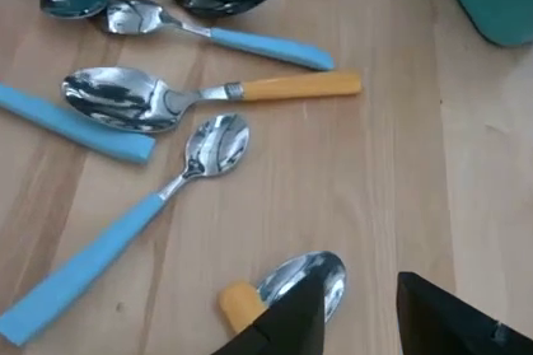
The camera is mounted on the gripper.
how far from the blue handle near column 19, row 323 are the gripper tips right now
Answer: About 0.147 metres.
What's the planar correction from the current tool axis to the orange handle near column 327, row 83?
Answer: Left by 0.007 metres, up by 0.042 metres.
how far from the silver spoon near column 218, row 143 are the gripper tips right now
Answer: About 0.152 metres.
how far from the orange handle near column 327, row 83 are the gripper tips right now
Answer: About 0.210 metres.
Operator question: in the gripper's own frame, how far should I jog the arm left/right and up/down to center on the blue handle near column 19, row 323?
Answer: Left by 0.133 metres, down by 0.044 metres.
